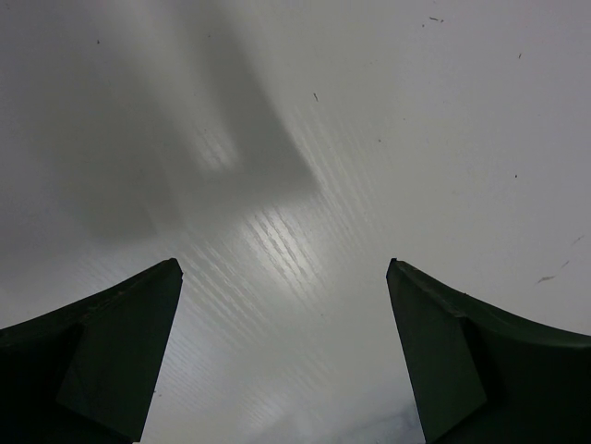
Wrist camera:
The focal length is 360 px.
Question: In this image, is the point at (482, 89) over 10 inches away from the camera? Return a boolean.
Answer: false

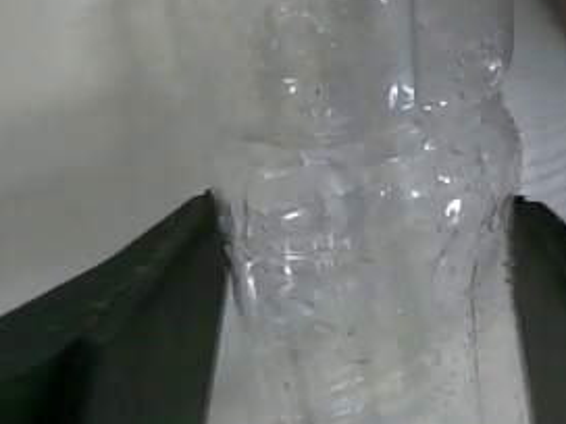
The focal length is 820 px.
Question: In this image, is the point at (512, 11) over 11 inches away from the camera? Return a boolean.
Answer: false

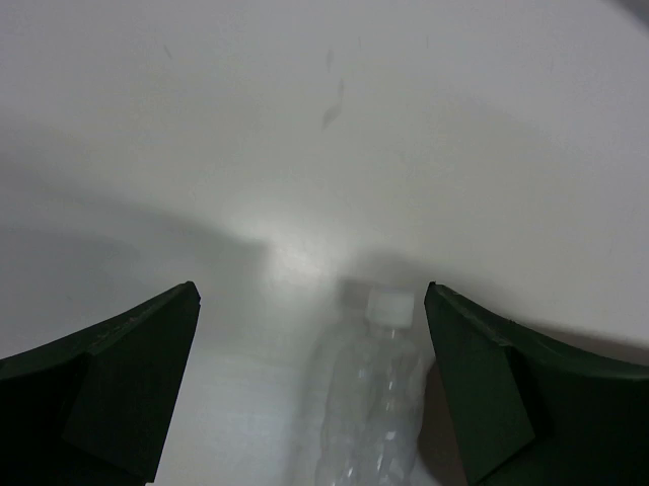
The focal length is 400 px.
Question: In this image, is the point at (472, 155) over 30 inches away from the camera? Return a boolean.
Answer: false

